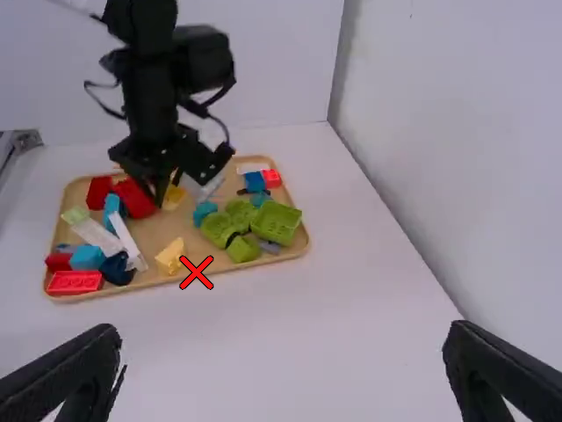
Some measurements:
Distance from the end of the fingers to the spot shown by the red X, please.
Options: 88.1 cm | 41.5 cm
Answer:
41.5 cm
